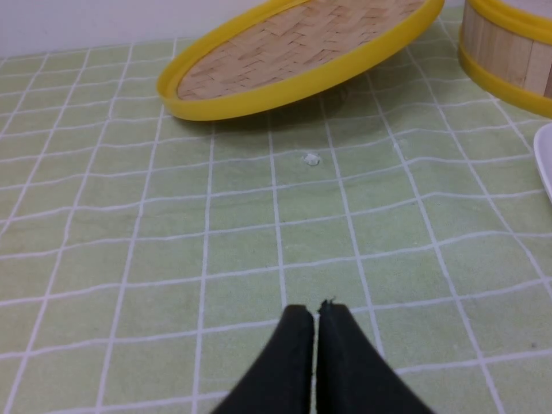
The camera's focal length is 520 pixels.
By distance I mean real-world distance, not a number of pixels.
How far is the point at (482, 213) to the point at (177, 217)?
Just about 20.3 cm.
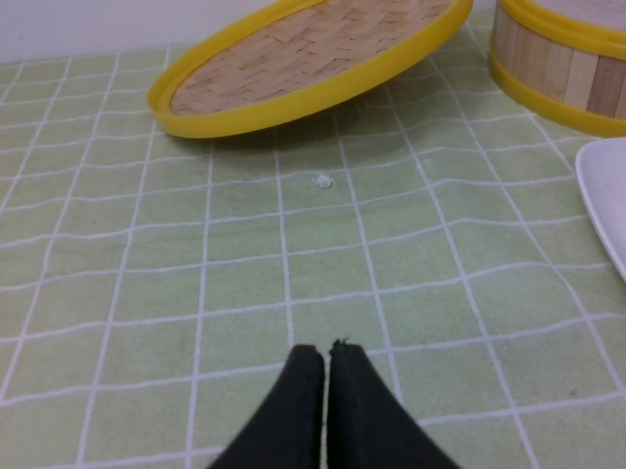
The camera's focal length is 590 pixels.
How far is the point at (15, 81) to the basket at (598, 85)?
Just about 50.7 cm.
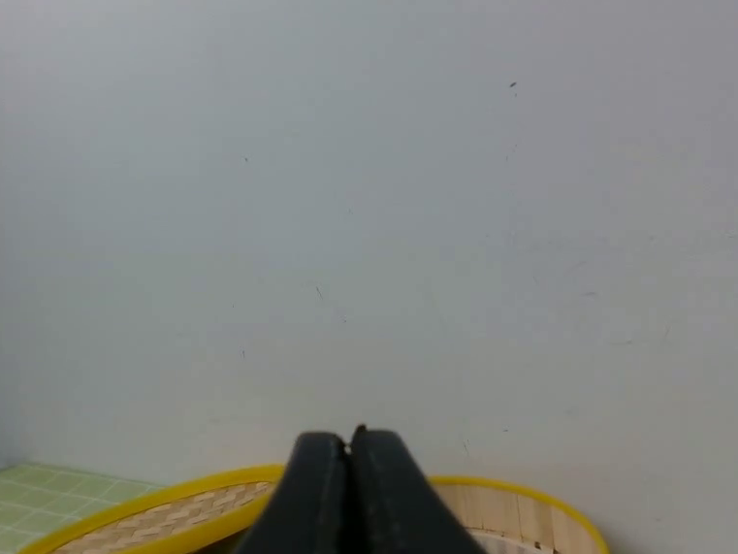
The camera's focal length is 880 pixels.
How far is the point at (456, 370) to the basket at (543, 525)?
Just about 14.3 cm.
